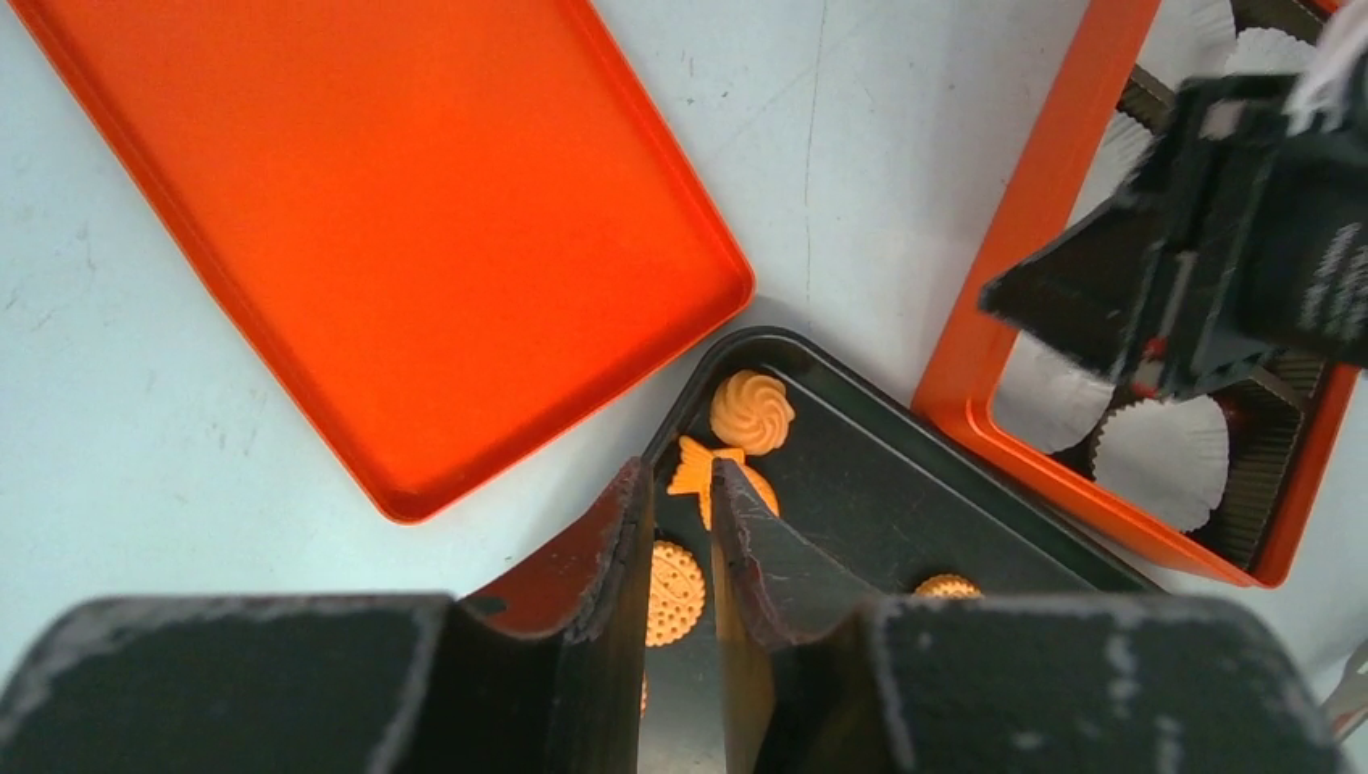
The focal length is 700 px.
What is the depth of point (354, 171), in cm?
30.7
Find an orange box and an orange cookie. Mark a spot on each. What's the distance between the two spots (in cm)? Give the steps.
Orange box: pixel (952, 399), depth ≈ 33.5 cm
Orange cookie: pixel (676, 573), depth ≈ 32.7 cm
Offset across the image ≈ 15.6 cm
Depth offset = 33.5 - 32.7 = 0.8 cm
Straight-line distance = √(offset across the image² + depth offset²) = √(15.6² + 0.8²) = 15.6 cm
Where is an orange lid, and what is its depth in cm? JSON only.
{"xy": [405, 162], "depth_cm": 31.3}
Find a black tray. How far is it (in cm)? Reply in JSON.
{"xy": [891, 499], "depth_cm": 36.4}
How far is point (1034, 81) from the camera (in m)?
0.394
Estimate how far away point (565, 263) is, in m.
0.328
